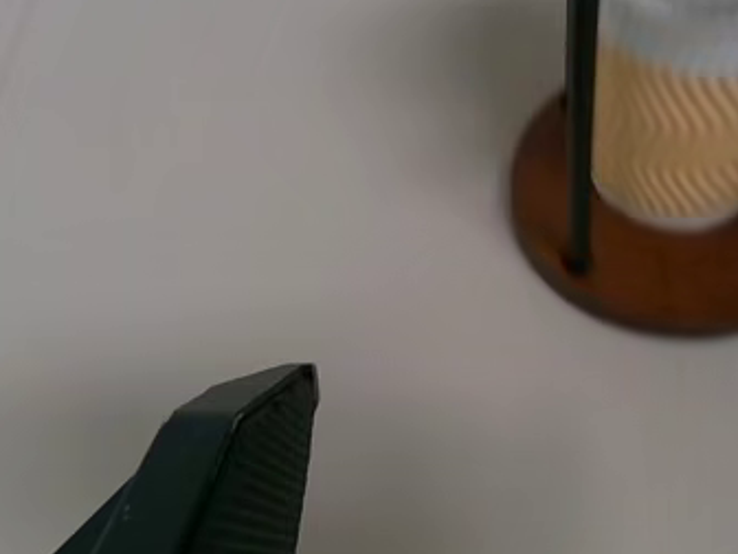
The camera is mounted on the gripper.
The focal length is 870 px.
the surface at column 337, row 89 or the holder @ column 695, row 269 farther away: the surface at column 337, row 89
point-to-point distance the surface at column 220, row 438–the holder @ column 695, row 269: 192 millimeters
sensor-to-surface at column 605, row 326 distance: 241 millimeters
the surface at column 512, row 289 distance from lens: 253 millimeters
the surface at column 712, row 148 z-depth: 212 millimeters
